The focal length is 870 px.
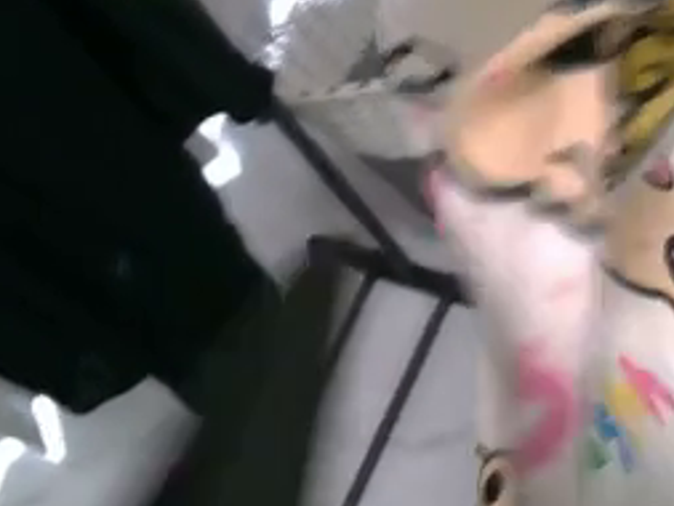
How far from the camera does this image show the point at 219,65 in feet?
2.239

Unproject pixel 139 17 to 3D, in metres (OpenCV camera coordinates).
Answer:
(-0.132, -0.163, 0.635)

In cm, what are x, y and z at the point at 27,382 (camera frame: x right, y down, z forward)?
(-31.6, 13.7, 96.5)

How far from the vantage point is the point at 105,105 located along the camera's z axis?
0.687 m

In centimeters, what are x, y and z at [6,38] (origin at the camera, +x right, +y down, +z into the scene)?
(-21.6, -14.3, 62.7)

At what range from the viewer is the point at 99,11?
62.9 cm

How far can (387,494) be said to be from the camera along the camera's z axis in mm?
1203

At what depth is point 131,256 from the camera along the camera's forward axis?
0.821 m

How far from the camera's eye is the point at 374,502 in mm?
1204

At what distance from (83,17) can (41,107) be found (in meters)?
0.085

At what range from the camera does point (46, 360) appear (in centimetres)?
93.8

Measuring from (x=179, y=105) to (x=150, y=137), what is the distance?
0.041 metres

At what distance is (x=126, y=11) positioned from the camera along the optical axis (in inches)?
24.83

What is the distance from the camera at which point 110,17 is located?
63.1cm
